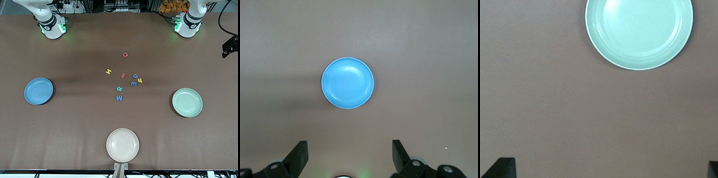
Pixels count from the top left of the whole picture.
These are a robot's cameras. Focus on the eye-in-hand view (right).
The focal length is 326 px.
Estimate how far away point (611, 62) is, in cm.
64.2
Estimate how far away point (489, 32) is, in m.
0.639
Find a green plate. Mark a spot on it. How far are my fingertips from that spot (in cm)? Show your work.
Where the fingertips would meet: at (612, 176), depth ≈ 16.4 cm
Green plate: at (639, 15), depth ≈ 62.4 cm
Ahead = object depth − fingertip depth = 62.4 − 16.4 = 46.0 cm
Right of the fingertips ≈ 2.4 cm
Down from the fingertips ≈ -13.7 cm
Total distance = √(ahead² + right² + down²) = √(46.0² + 2.4² + (-13.7)²) = 48.1 cm
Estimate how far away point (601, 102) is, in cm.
65.4
